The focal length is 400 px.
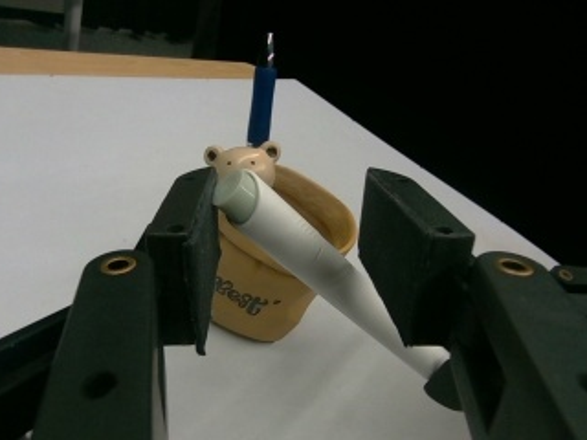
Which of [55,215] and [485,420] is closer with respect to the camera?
[485,420]

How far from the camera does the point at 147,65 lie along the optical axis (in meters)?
0.505

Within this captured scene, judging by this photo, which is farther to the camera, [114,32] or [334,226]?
[114,32]

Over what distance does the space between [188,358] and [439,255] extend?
166 mm

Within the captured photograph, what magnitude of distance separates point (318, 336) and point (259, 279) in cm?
7.8

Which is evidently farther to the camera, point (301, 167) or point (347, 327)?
point (301, 167)

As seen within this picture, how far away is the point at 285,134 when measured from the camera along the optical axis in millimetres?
472

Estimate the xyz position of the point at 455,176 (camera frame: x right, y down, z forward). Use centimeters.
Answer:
(36.1, -9.7, 92.2)

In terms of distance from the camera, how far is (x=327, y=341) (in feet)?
0.833

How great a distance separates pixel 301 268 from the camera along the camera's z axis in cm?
10.0

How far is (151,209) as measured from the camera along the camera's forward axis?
10.86 inches

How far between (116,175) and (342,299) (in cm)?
23.7

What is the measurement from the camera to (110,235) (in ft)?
0.794

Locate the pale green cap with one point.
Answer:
(237, 195)

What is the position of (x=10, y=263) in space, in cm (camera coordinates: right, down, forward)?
(-15.0, 2.3, 19.8)

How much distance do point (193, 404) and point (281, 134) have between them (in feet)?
1.119

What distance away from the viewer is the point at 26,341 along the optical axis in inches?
2.35

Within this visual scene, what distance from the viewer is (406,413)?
23.8cm
